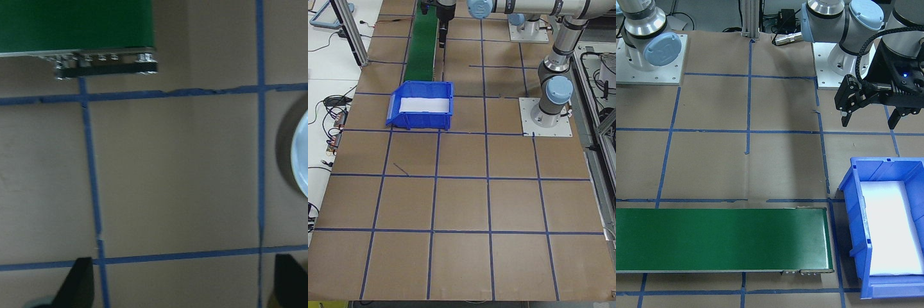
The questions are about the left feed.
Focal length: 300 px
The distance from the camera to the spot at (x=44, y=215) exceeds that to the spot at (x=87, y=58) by 9 cm.
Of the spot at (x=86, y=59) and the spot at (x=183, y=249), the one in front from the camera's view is the spot at (x=86, y=59).
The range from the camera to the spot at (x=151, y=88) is 40 cm.
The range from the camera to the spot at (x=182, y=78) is 40 cm.
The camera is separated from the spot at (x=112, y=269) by 46 cm.
